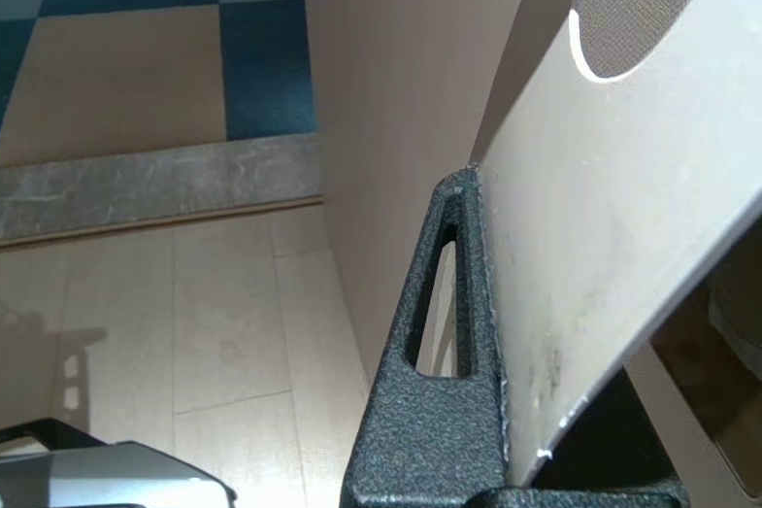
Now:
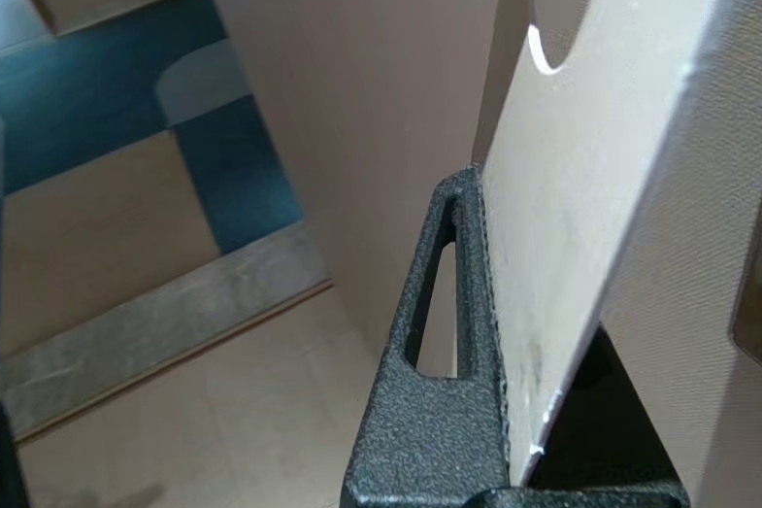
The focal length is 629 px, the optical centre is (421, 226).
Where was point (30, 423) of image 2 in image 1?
[1, 234]
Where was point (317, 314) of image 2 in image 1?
[300, 224]
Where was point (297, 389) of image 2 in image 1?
[258, 286]
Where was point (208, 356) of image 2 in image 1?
[185, 229]
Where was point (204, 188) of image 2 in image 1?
[232, 73]
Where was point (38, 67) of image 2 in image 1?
out of view
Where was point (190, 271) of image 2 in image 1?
[194, 146]
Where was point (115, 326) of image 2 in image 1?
[108, 173]
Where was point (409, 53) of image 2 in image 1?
out of view
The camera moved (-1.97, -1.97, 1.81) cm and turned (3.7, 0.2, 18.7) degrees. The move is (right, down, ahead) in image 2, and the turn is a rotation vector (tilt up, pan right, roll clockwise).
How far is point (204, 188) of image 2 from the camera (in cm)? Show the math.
Match in image 1: (232, 73)
Lens distortion: small
Without the rotation = (232, 73) rotated by (-3.7, -0.2, -18.7) degrees = (199, 183)
Parallax in x = 199 − 204 = -5 px, too small to triangulate
Estimated depth ≈ 174.4 cm
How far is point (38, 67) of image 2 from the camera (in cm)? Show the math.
Match in image 1: out of view, so can't triangulate
Estimated depth ≈ 255.1 cm
